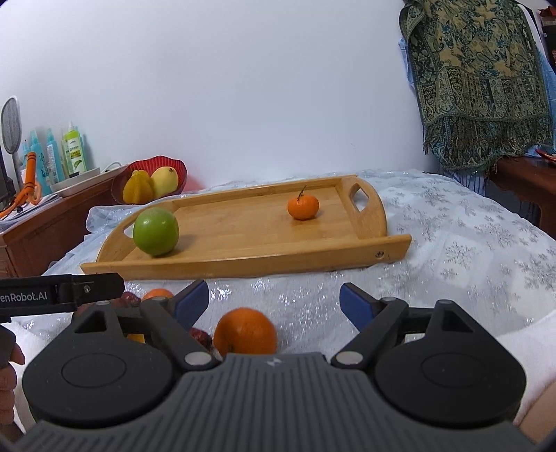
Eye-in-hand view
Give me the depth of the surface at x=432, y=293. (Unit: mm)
178 mm

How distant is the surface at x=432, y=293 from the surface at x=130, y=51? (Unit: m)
0.980 m

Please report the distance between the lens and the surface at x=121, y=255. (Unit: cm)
30.7 cm

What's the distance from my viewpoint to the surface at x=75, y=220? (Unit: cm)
48.0 cm

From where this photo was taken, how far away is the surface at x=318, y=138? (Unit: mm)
708 mm

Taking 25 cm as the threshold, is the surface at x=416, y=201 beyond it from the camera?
yes

